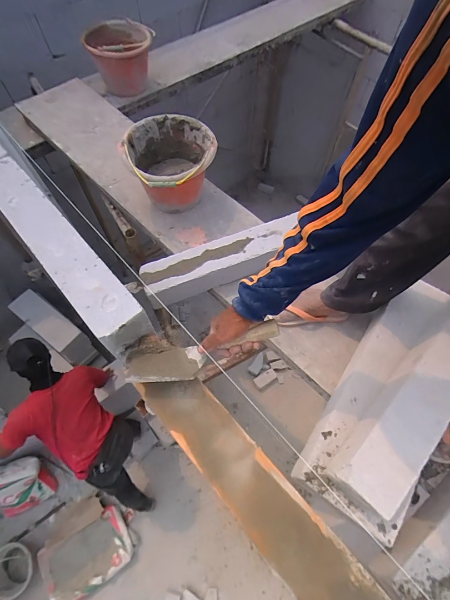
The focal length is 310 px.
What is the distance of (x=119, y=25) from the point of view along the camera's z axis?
4.543ft

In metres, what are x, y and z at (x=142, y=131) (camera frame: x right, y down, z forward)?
(-0.268, -0.547, 1.012)

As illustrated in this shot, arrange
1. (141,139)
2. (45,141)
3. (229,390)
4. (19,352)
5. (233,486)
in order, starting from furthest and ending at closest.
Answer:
(229,390) → (19,352) → (45,141) → (141,139) → (233,486)

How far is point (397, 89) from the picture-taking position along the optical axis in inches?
9.30

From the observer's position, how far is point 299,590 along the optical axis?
484mm

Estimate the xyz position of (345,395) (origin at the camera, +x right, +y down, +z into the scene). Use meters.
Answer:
(0.276, 0.219, 0.712)

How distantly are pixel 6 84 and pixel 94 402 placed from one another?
6.857ft

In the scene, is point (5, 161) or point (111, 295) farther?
point (5, 161)

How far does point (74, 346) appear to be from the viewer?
2478mm

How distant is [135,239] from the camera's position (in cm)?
115.3

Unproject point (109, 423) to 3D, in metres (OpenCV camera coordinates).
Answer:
(-0.640, 0.680, 1.723)

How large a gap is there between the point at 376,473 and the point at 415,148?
52.9 cm

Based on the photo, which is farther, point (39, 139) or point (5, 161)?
point (39, 139)

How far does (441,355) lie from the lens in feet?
2.126

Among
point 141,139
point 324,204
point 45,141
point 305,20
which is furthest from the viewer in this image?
point 305,20

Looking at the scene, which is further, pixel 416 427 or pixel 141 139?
pixel 141 139

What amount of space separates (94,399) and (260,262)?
1350 millimetres

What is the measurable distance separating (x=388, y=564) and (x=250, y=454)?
0.353m

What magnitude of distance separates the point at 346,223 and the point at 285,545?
20.35 inches

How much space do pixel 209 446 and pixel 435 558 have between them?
0.471m

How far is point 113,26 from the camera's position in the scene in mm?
1354

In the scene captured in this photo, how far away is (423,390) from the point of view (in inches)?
24.03

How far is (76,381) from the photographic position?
168.1 cm
